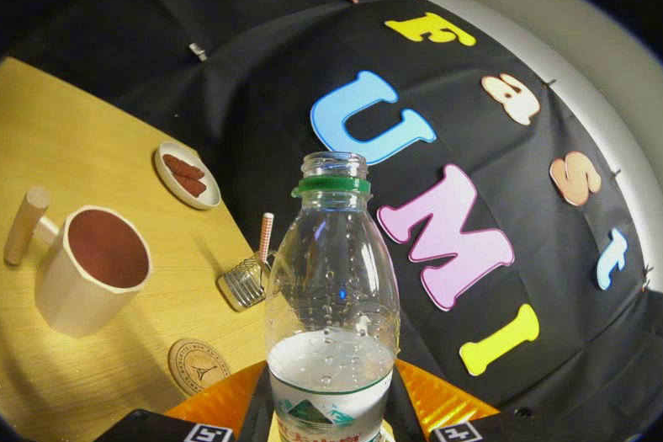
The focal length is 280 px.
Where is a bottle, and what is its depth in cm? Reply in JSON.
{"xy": [331, 290], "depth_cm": 9.9}
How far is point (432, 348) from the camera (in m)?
0.684
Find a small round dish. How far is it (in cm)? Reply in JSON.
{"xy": [188, 197], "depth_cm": 50.7}
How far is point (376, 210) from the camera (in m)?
0.696
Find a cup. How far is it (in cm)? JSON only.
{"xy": [103, 235], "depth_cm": 15.1}
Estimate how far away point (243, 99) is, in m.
0.742
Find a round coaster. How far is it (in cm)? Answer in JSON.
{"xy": [196, 363], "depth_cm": 25.0}
